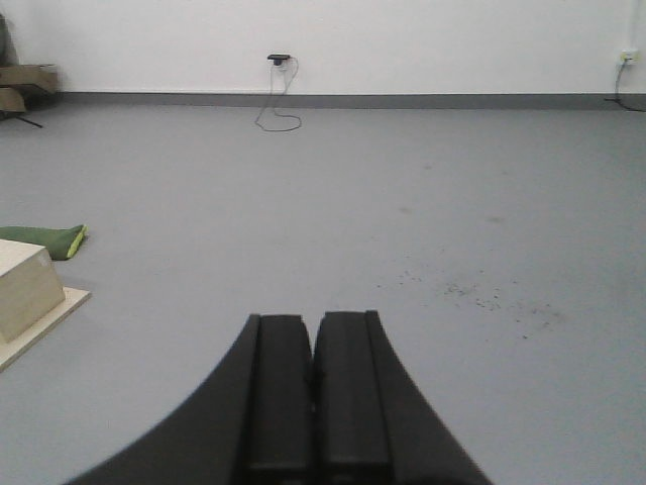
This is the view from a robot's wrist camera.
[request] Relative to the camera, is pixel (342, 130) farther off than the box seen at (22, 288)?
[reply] Yes.
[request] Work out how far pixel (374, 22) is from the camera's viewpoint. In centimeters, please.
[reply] Around 295.8 cm.
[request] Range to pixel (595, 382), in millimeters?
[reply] Around 1193 mm.
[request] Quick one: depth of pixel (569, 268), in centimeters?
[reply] Around 158.6 cm.
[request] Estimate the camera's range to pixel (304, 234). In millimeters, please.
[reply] Around 1909 mm.
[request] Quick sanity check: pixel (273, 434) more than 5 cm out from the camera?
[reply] Yes.
